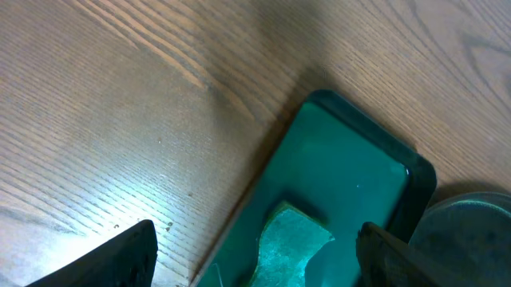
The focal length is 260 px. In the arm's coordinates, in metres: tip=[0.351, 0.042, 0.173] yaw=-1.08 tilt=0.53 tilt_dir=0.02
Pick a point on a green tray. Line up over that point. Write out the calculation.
Green tray: at (343, 171)
Where the gripper would land: (210, 177)
Offset right in the image ≈ 0.157 m
Offset up in the image ≈ 0.006 m
Image right, in the arm's axes = (cos(yaw), sin(yaw)) = (cos(-1.08), sin(-1.08)) = (0.471, -0.882)
Image up, in the arm's axes = (-sin(yaw), cos(yaw)) = (0.882, 0.471)
Move = offset right * image right + offset up * image up = 0.157 * (0.471, -0.882) + 0.006 * (0.882, 0.471) = (0.079, -0.136) m
Target = tip + move = (0.351, 0.042) + (0.079, -0.136) = (0.430, -0.094) m
Distance to move = sqrt(0.079^2 + (-0.136)^2) = 0.157 m
Already lined up (within 0.02 m)? 0.157 >= 0.02, so no
